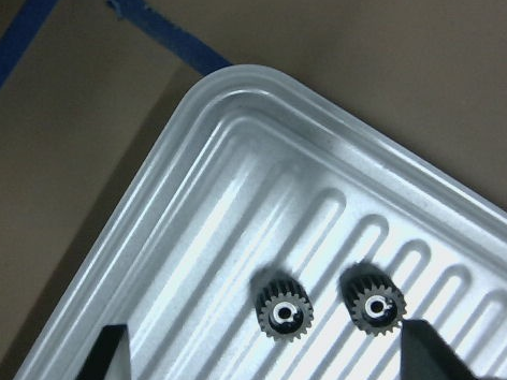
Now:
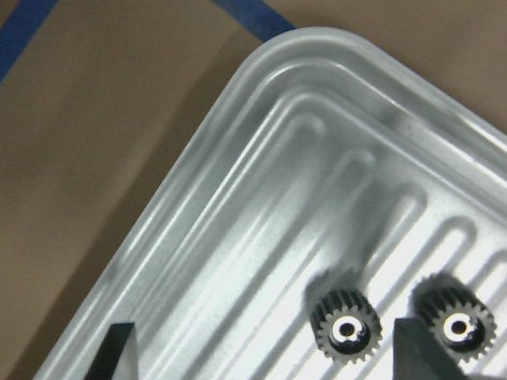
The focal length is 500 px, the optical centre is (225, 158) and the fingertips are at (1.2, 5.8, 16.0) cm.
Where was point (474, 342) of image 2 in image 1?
[389, 318]
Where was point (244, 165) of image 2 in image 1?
[192, 179]
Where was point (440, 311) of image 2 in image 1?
[360, 294]
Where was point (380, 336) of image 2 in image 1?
[312, 317]
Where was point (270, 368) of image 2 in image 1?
[224, 350]
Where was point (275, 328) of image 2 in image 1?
[226, 315]
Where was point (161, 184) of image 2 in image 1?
[122, 197]
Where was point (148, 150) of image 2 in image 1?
[111, 169]
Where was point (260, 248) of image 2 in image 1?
[210, 248]
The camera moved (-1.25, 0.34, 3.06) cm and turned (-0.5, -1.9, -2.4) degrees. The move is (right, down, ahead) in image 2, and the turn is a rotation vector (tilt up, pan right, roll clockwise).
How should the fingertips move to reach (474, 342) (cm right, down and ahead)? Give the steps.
In image 1: (389, 318)
Lens distortion: small
Corrected for the turn = (389, 318) rotated by (0.5, 1.9, 2.4) degrees = (400, 322)
Shift in x = 400 - 474 = -74 px
Pixels from centre = 400 - 225 = 175 px
Depth = (focal length · move right - pixels from centre · move ahead) / shift = (500 · (-1.25) - 175 · 3.06) / (-74) = (-625 - 535.5) / (-74) = -1160.5 / (-74) = 15.7 cm
Right of the camera = (x - centre x) · depth / focal length = (474 - 225) · 15.7 / 500 = 7.8 cm
Down from the camera = (y - centre y) · depth / focal length = (342 - 158) · 15.7 / 500 = 5.8 cm
Offset = (right, down, depth) - fingertips = (7.8, 5.8, 15.7) - (1.2, 5.8, 16.0) = (6.6, 0.0, -0.3) cm
Is that point where the fingertips would close? no
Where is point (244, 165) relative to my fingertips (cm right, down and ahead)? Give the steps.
In image 1: (192, 179)
Lens distortion: small
Corrected for the turn = (192, 179) rotated by (0.5, 1.9, 2.4) degrees = (208, 174)
Shift in x = 208 - 244 = -36 px
Pixels from centre = 208 - 225 = -17 px
Depth = (focal length · move right - pixels from centre · move ahead) / shift = (500 · (-1.25) - (-17) · 3.06) / (-36) = (-625 - (-52.02)) / (-36) = -572.98 / (-36) = 15.9 cm
Right of the camera = (x - centre x) · depth / focal length = (244 - 225) · 15.9 / 500 = 0.6 cm
Down from the camera = (y - centre y) · depth / focal length = (165 - 158) · 15.9 / 500 = 0.2 cm
Offset = (right, down, depth) - fingertips = (0.6, 0.2, 15.9) - (1.2, 5.8, 16.0) = (-0.6, -5.6, -0.1) cm
Is that point where the fingertips would close? no
